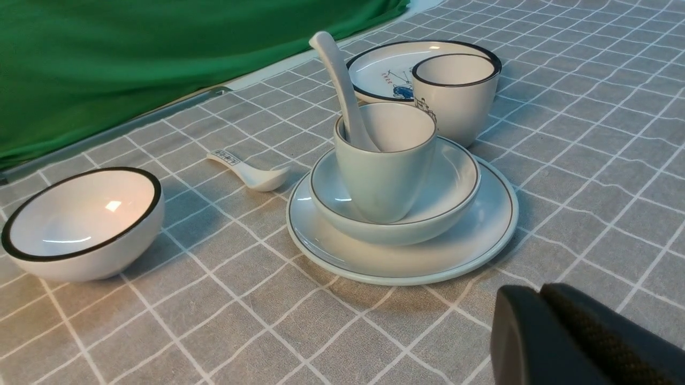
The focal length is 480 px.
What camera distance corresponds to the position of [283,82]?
25.87 inches

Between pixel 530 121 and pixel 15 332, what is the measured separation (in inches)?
19.30

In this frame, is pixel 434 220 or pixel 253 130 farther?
pixel 253 130

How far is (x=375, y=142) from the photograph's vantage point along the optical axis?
1.234ft

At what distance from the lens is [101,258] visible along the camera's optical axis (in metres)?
0.332

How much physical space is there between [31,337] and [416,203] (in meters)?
0.295

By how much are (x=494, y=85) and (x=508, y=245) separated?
158mm

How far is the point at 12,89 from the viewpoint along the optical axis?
51.4 cm

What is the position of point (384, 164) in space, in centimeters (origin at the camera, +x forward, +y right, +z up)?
(32.6, 2.7, 2.3)

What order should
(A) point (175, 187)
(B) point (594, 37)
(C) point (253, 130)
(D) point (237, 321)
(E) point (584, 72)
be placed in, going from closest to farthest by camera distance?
(D) point (237, 321)
(A) point (175, 187)
(C) point (253, 130)
(E) point (584, 72)
(B) point (594, 37)

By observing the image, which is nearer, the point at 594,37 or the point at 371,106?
the point at 371,106

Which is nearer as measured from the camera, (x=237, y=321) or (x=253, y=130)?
(x=237, y=321)

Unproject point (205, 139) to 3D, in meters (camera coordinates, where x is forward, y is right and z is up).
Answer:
(0.540, -0.154, 0.066)

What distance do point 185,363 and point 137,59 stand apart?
1.381ft

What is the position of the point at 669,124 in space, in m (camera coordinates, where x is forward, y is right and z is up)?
(0.478, 0.320, 0.073)

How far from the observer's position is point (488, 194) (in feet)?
1.288

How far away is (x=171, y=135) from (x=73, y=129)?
117mm

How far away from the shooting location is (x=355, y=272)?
13.04 inches

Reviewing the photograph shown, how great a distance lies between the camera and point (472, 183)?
35.3cm

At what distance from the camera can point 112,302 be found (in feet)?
1.164

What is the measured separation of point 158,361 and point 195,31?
0.457 meters

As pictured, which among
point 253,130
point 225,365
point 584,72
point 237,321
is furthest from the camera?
point 584,72

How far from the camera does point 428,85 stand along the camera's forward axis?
42.8cm
